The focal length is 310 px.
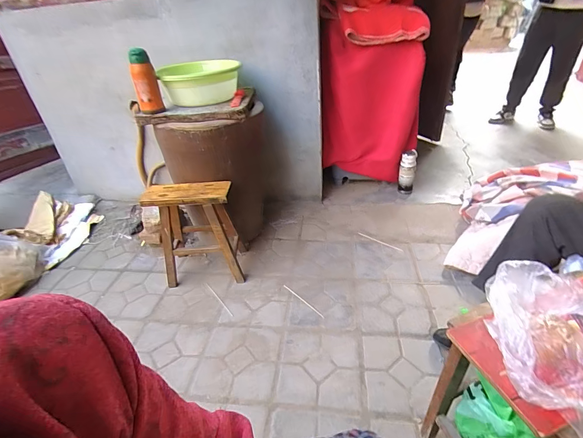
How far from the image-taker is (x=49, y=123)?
66.57 inches

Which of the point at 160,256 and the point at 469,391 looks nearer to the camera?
the point at 469,391

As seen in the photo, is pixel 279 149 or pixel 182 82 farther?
pixel 279 149

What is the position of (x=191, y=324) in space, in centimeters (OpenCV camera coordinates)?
(-35.5, 37.5, 110.8)

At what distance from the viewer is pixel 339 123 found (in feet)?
5.171

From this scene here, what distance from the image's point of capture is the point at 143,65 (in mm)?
1011

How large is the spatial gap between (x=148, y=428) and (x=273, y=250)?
3.854 feet

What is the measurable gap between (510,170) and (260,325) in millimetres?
1203

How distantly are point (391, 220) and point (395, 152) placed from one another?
37.1 cm

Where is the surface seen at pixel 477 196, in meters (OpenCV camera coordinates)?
(0.853, -0.102, 1.427)

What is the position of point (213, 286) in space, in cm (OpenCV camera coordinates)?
(-31.5, 27.2, 125.0)

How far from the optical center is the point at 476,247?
3.866 feet

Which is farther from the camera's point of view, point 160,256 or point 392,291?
point 160,256

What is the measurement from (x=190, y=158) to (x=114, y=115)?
0.659 m

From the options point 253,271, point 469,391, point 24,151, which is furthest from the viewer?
point 24,151

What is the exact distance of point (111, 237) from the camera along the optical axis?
5.074 ft

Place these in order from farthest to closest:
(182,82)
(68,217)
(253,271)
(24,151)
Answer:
(24,151) > (68,217) > (253,271) > (182,82)

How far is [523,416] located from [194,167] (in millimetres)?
1149

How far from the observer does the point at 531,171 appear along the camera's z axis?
49.72 inches

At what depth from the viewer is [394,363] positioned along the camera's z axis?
94.2 cm

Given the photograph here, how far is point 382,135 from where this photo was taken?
5.203ft

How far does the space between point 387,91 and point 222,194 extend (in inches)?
37.52

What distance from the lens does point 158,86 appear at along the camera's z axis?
113.1 centimetres
